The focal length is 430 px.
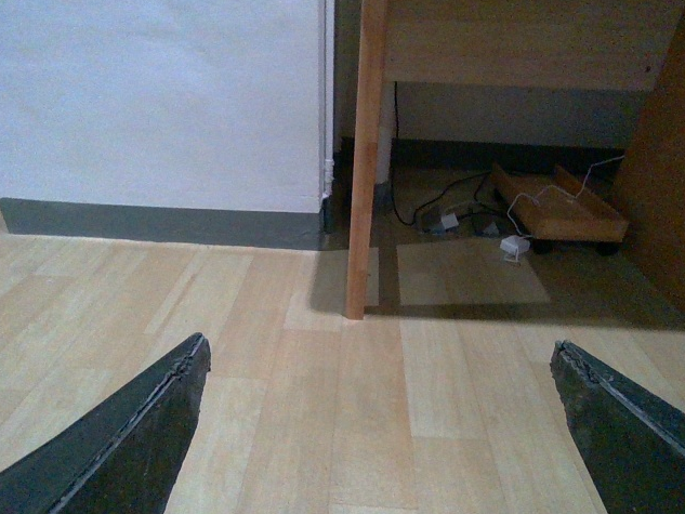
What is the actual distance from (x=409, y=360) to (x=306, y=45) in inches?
25.76

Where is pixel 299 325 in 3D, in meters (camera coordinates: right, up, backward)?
(-0.091, -0.143, -0.905)

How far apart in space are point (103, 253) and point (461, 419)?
0.955 meters

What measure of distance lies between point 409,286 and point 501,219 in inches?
19.10

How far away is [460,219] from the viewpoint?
1.354 meters

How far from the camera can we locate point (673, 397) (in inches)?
29.82

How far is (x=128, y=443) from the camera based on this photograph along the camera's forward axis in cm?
6.8

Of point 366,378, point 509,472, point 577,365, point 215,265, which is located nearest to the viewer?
point 577,365

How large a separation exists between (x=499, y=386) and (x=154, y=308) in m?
0.718

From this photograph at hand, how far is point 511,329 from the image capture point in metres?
0.913

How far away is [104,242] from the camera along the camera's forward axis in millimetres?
1145

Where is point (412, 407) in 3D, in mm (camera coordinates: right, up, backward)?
(119, -254, -725)

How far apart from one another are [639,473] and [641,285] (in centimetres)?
122.0

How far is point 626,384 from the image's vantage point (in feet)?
0.270

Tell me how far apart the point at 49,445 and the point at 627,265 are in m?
1.360

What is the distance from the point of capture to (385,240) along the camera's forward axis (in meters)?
1.230

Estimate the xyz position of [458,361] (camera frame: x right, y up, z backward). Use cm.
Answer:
(22.1, -20.1, -82.2)

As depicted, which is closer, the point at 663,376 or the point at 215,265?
the point at 663,376

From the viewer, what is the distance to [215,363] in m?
0.803

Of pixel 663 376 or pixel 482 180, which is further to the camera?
pixel 482 180

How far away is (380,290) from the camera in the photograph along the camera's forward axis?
3.340 ft

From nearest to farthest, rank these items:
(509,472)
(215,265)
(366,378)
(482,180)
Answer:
1. (509,472)
2. (366,378)
3. (215,265)
4. (482,180)

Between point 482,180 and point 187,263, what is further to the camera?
point 482,180
